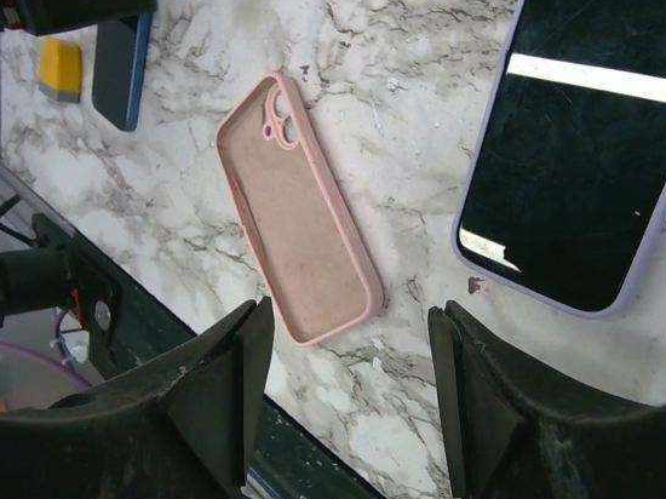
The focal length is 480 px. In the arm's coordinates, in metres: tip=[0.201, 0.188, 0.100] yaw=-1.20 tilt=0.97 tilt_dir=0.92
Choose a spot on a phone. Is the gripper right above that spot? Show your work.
Phone: pixel (620, 49)
Spot straight below the gripper: (478, 276)
Offset right in the image ≈ 0.060 m
Offset up in the image ≈ 0.086 m
Image right, in the arm's axes = (cos(yaw), sin(yaw)) = (cos(-1.20), sin(-1.20)) = (0.362, -0.932)
Image up, in the arm's axes = (-sin(yaw), cos(yaw)) = (0.932, 0.362)
Move = offset right × image right + offset up × image up = 0.060 × (0.362, -0.932) + 0.086 × (0.932, 0.362) = (0.102, -0.025) m
Target = tip + move = (0.201, 0.188) + (0.102, -0.025) = (0.303, 0.163) m
Distance to move = √(0.102² + (-0.025)²) = 0.105 m
Lined up (within 0.02 m)? 0.105 ≥ 0.02, so no
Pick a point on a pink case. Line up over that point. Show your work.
Pink case: pixel (314, 263)
Spot straight below the gripper: (478, 276)
Offset right in the image ≈ -0.103 m
Offset up in the image ≈ 0.001 m
Image right, in the arm's axes = (cos(yaw), sin(yaw)) = (cos(-1.20), sin(-1.20)) = (0.362, -0.932)
Image up, in the arm's axes = (-sin(yaw), cos(yaw)) = (0.932, 0.362)
Move = offset right × image right + offset up × image up = -0.103 × (0.362, -0.932) + 0.001 × (0.932, 0.362) = (-0.036, 0.096) m
Target = tip + move = (0.201, 0.188) + (-0.036, 0.096) = (0.165, 0.284) m
Distance to move = √((-0.036)² + 0.096²) = 0.103 m
Lined up before moving (within 0.02 m)? 0.103 ≥ 0.02, so no
